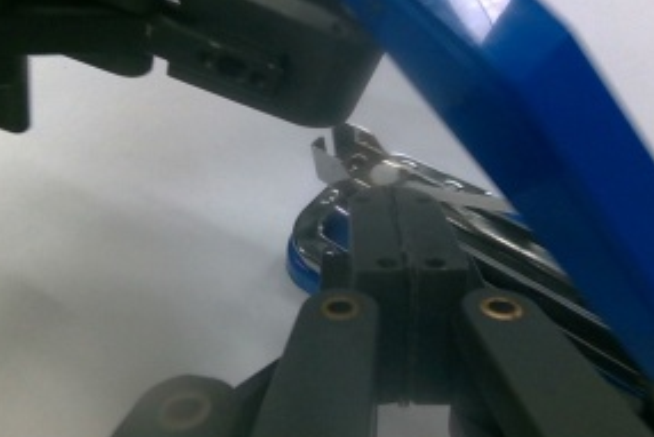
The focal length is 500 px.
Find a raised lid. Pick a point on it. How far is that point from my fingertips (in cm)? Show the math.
Where the fingertips would meet: pixel (383, 225), depth ~ 11.2 cm
Raised lid: pixel (547, 152), depth ~ 8.4 cm
Forward = object depth - fingertip depth = 8.4 - 11.2 = -2.8 cm
Right of the fingertips ~ 2.5 cm
Down from the fingertips ~ -1.4 cm
Straight-line distance = sqrt(forward**2 + right**2 + down**2) = sqrt((-2.8)**2 + 2.5**2 + (-1.4)**2) = 4.0 cm
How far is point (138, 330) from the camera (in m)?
0.160
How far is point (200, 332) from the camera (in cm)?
15.6
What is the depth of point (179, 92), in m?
0.252
